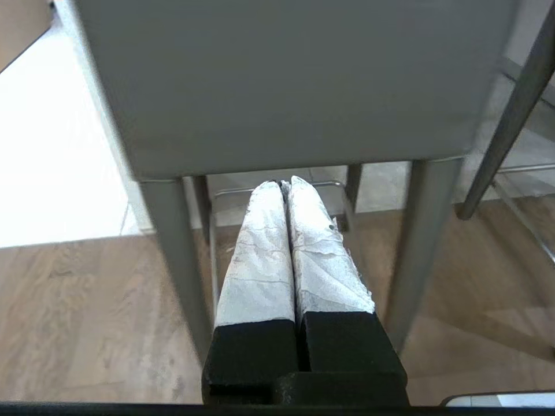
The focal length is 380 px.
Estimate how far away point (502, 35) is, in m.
0.318
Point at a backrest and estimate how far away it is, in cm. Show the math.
Position in the image: (255, 84)
Endpoints: (104, 89), (489, 89)
Apparent size = 489 − 104 = 385 px
Real size ≈ 36.0 cm
Depth = focal length × real size / apparent size = 380 × 36.0 / 385 = 35.5 cm
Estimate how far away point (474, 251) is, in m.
0.977
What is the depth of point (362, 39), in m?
0.318
